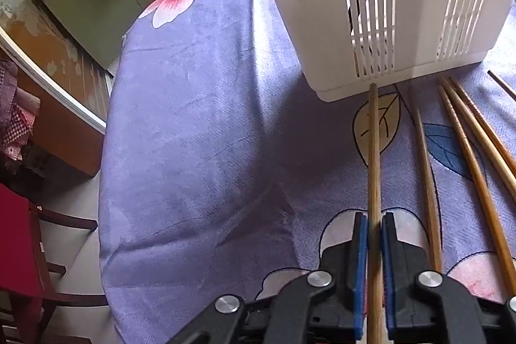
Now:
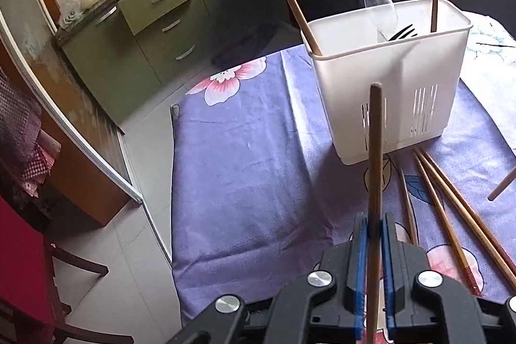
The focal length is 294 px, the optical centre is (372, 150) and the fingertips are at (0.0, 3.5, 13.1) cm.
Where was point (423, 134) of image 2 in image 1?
[457, 55]
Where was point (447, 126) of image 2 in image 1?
[494, 47]
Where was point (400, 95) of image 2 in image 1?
out of view
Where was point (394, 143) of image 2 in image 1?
[406, 68]
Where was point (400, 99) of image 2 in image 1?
out of view
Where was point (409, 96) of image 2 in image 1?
out of view
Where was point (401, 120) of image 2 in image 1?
[423, 24]
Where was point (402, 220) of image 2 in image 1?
[416, 204]
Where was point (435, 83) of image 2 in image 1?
out of view
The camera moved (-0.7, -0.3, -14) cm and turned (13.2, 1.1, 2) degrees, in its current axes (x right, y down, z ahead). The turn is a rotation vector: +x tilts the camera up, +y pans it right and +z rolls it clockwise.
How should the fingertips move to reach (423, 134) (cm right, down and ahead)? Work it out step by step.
In image 1: (457, 55)
Lens distortion: too large to triangulate
Estimated depth ≈ 33.9 cm
Right of the camera = (x − centre x) × depth / focal length = (423 − 372) × 33.9 / 294 = 5.9 cm
Down from the camera = (y − centre y) × depth / focal length = (134 − 150) × 33.9 / 294 = -1.8 cm
From the fingertips = (right, down, depth) − fingertips = (5.9, -1.8, 33.9) − (0.0, 3.5, 13.1) = (5.9, -5.3, 20.8) cm
Between the fingers? no
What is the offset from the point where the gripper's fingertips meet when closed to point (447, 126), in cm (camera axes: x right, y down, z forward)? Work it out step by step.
In image 1: (494, 47)
Lens distortion: too large to triangulate
Estimated depth ≈ 36.9 cm
Right of the camera ≈ 9.7 cm
Down from the camera ≈ -3.2 cm
From the fingertips = (right, down, depth) − fingertips = (9.7, -3.2, 36.9) − (0.0, 3.5, 13.1) = (9.7, -6.7, 23.8) cm
Between the fingers? no
